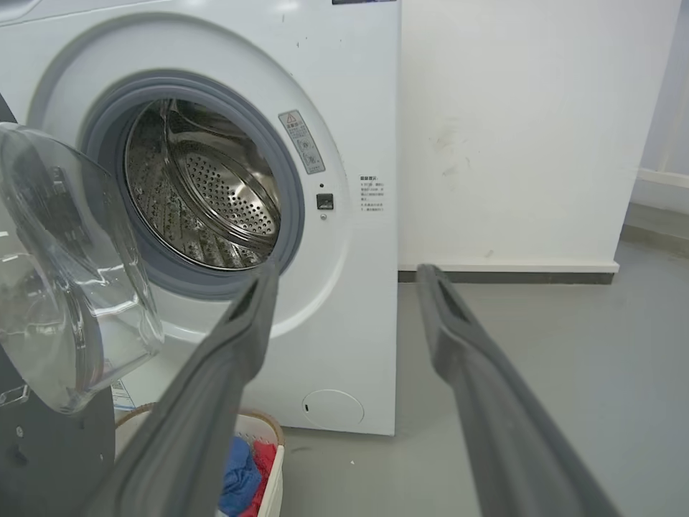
camera to the spot at pixel 327,399 distance pls
A: 0.64 m
B: 1.04 m
A
From where this photo was taken, how far away is the spot at pixel 209,164?
A: 0.87 m
B: 0.48 m
A
Range to the spot at pixel 273,91?
A: 0.42 m
B: 0.91 m
C: 1.98 m
A
Which of the spot at pixel 594,94 and the spot at pixel 608,439 is at the greater distance from the camera?
A: the spot at pixel 608,439
B: the spot at pixel 594,94
B
Please tell me whether the spot at pixel 75,44 or the spot at pixel 418,20 is farther from the camera.
A: the spot at pixel 75,44
B: the spot at pixel 418,20
B
